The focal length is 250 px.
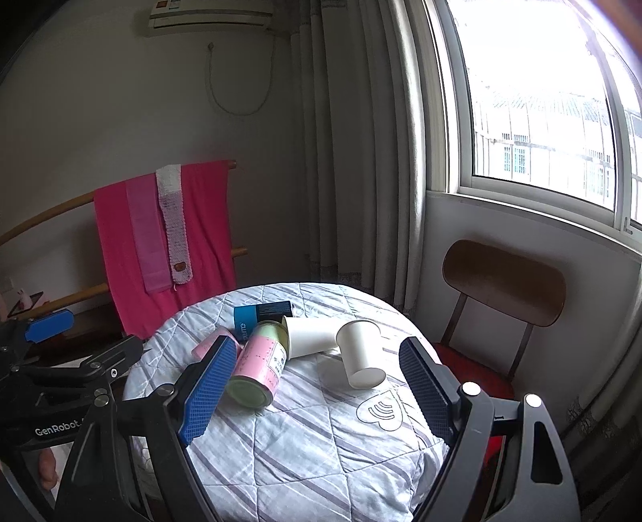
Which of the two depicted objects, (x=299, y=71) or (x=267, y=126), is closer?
(x=299, y=71)

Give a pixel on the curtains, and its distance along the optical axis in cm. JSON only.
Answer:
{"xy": [361, 141], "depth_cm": 91.7}

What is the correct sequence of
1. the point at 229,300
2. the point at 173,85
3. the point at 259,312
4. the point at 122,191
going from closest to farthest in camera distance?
the point at 259,312 < the point at 229,300 < the point at 122,191 < the point at 173,85

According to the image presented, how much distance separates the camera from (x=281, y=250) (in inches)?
65.75

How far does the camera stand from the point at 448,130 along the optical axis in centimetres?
71.1

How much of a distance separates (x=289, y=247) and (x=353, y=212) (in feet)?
2.183

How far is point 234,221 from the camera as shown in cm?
146.2

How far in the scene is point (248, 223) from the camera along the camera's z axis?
1.507m

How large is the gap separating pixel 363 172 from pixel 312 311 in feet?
2.339

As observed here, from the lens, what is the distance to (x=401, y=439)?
237mm

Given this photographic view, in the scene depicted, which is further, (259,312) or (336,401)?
(259,312)

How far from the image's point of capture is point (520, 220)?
56.5 centimetres

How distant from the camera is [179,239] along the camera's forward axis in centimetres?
105.3

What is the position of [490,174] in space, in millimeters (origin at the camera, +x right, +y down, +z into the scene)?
(685, -399, 736)

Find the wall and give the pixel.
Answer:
[100,121]

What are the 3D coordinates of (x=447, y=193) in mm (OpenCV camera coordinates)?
(479, -297, 777)

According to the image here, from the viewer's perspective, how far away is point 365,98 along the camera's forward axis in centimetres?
81.3

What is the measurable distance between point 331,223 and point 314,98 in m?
0.698

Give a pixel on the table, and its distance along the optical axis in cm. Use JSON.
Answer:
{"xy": [321, 450], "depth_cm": 23.6}

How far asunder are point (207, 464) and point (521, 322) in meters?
0.877
